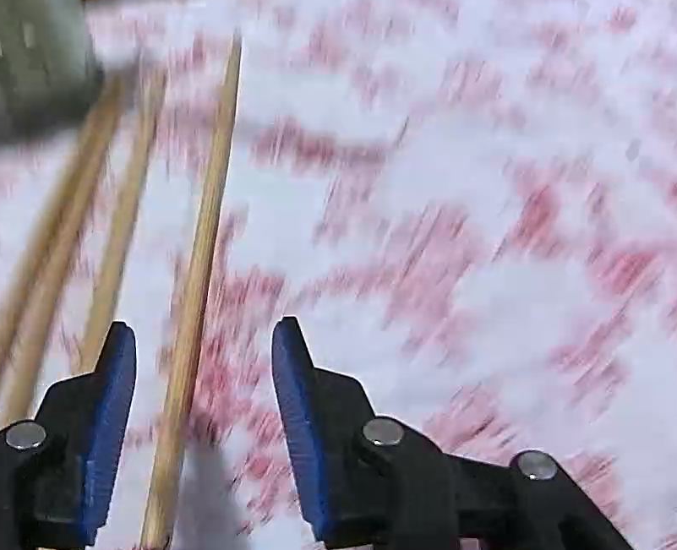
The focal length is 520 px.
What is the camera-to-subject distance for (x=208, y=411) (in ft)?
0.590

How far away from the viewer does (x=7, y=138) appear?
0.833ft

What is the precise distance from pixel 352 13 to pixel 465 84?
0.106 metres

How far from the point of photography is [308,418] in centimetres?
9.1

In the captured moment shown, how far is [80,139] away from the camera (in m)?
0.257

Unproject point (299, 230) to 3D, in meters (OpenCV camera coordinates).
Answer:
(-0.017, -0.020, 0.229)

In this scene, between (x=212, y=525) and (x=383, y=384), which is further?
(x=383, y=384)

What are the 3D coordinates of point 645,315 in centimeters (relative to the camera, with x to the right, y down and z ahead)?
(14.2, 2.3, 20.8)

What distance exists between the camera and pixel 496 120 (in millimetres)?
276

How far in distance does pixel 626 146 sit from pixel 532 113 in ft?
0.208

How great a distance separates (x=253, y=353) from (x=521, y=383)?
0.342 ft

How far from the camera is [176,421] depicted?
0.176 meters

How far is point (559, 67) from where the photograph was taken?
312mm

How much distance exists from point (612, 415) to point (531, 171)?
0.422 feet

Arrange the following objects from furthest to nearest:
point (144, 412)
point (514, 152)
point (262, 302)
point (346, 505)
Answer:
point (514, 152) → point (262, 302) → point (144, 412) → point (346, 505)

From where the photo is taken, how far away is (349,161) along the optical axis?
0.253 metres

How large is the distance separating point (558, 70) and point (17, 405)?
35.8cm

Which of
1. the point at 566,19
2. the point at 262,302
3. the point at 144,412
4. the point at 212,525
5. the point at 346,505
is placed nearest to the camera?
the point at 346,505

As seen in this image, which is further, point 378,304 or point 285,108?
point 285,108

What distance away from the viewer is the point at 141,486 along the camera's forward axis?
0.531ft

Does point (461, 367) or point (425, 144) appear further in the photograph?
point (425, 144)

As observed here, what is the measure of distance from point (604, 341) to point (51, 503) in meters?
0.207

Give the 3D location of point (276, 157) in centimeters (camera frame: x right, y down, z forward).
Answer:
(-3.0, -5.8, 25.4)
